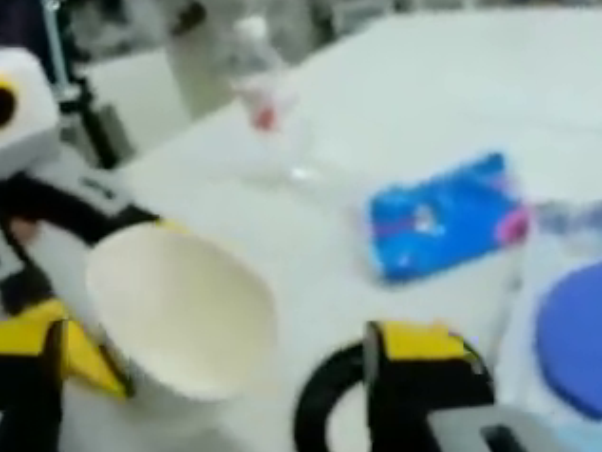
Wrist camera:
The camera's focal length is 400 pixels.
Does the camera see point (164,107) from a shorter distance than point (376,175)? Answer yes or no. no
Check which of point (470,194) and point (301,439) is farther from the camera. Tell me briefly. Point (470,194), I'd say.
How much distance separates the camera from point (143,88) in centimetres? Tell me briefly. Depth: 184.6cm.
